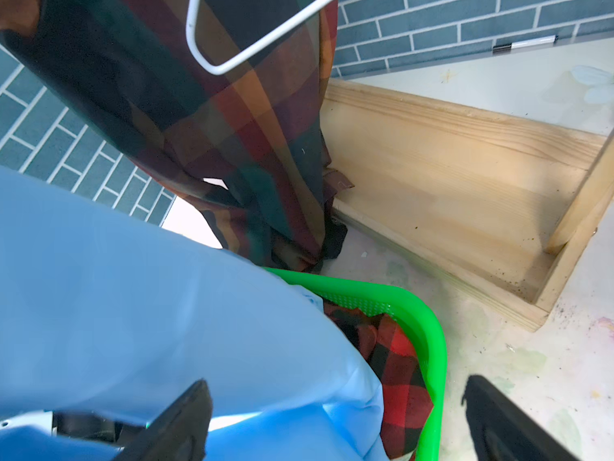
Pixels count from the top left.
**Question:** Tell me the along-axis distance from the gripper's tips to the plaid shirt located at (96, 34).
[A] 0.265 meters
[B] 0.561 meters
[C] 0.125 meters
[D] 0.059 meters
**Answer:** A

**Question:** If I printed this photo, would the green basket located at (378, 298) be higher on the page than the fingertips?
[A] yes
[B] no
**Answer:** A

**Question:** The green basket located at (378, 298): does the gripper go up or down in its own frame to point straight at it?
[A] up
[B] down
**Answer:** B

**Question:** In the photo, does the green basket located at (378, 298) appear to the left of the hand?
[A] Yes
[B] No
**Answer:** B

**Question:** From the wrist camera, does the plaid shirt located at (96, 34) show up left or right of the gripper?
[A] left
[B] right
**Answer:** A

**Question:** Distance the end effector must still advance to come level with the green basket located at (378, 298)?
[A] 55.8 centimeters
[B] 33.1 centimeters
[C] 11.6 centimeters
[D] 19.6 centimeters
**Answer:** D

